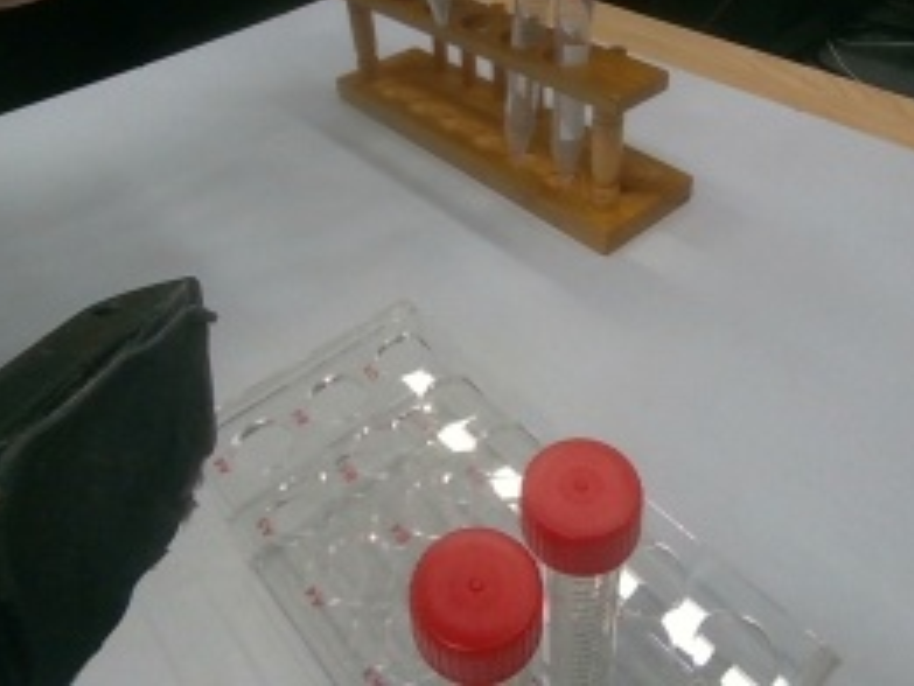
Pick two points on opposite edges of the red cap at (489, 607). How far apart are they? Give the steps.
Physical span ≈ 1.9 cm
Opposite edges: (411, 607), (541, 607)
Span in pixels = 541 − 411 = 130 px
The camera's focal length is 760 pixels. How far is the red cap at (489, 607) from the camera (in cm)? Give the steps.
Distance from the camera = focal length × physical span / span in pixels = 760 × 1.9 / 130 = 11.1 cm
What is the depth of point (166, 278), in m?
0.38
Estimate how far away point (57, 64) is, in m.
0.79
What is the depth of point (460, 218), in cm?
40.2
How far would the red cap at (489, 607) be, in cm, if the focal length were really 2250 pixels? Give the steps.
Distance from the camera = focal length × physical span / span in pixels = 2250 × 1.9 / 130 = 32.9 cm
